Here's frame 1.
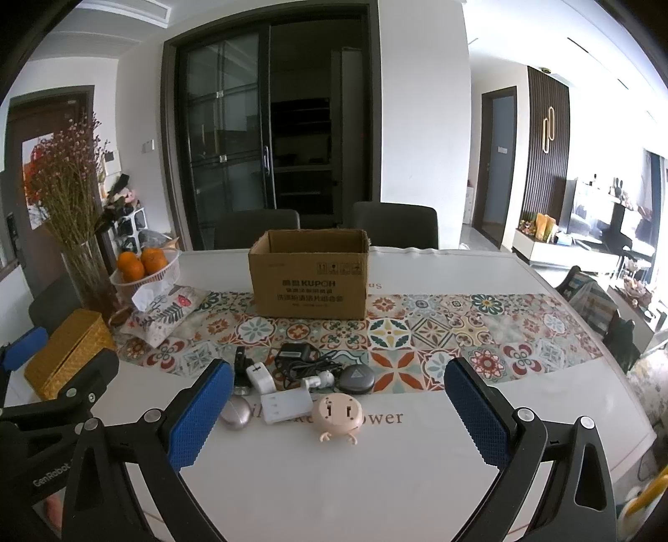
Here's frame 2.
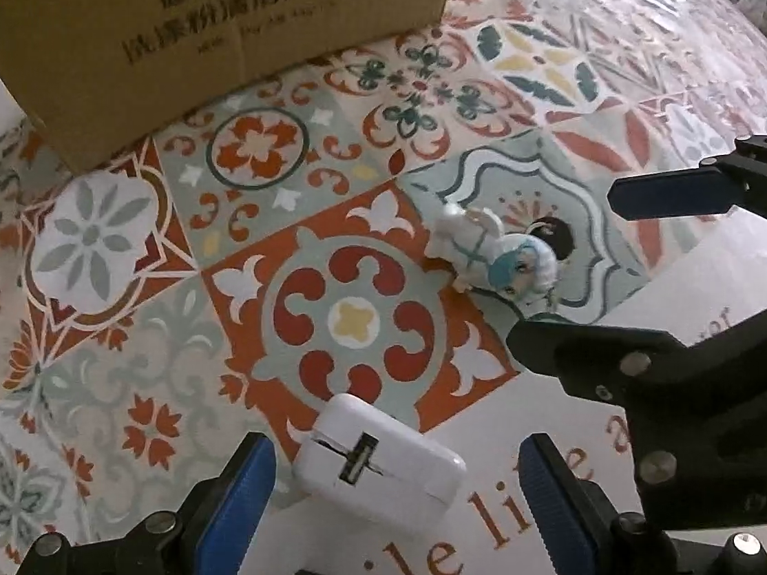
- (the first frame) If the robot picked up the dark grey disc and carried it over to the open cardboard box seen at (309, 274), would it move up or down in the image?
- up
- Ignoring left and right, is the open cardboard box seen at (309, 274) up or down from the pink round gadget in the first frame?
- up
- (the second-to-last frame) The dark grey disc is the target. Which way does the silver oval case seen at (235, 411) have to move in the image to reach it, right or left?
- right
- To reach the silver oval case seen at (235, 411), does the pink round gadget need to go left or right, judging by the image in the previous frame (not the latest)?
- left
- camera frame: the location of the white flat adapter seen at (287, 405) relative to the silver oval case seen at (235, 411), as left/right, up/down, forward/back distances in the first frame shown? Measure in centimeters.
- 7 cm right, 0 cm up and 3 cm forward
